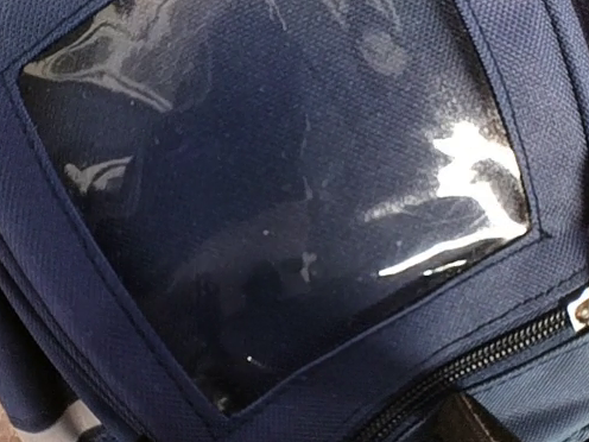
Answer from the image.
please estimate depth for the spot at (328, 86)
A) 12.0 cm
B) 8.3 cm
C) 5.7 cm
B

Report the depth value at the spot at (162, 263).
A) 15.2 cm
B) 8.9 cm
B

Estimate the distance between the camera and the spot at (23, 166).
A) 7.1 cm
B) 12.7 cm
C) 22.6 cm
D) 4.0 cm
A

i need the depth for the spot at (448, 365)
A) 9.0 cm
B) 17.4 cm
A

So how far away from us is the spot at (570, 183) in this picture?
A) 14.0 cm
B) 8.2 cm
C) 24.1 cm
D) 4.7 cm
B

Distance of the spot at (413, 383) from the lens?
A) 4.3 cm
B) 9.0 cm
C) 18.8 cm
B

